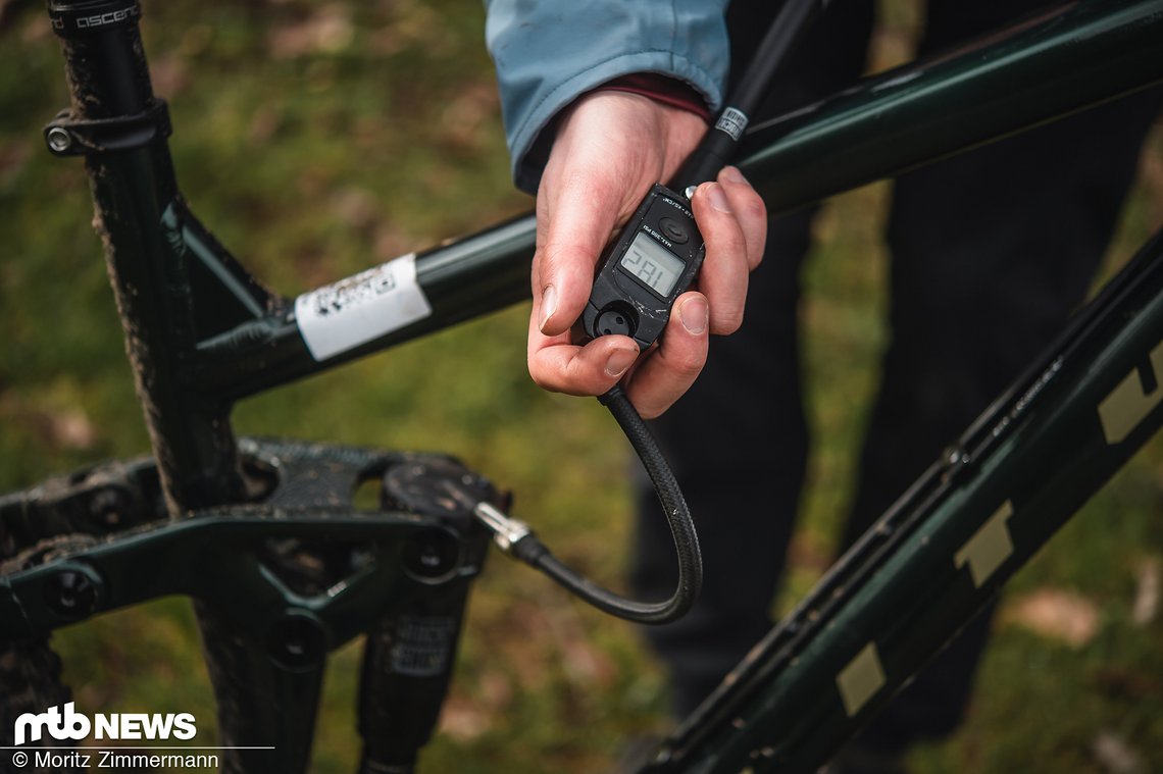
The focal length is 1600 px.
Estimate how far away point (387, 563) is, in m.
0.764
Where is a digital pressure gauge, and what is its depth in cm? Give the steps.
Position in the image: (646, 269)
Edges: (607, 334), (684, 197)
Span in pixels = √((684 - 607)² + (334 - 197)²) = 157 px
Actual span ≈ 6.6 cm
Depth = focal length · actual span / span in pixels = 1600 · 6.6 / 157 = 67.3 cm
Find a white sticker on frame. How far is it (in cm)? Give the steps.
Position in the image: (360, 308)
Edges: (300, 332), (417, 284)
Span in pixels = √((417 - 300)² + (332 - 284)²) = 126 px
Actual span ≈ 6.0 cm
Depth = focal length · actual span / span in pixels = 1600 · 6.0 / 126 = 76.2 cm
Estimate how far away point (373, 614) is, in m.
0.770
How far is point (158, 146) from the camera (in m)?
0.714
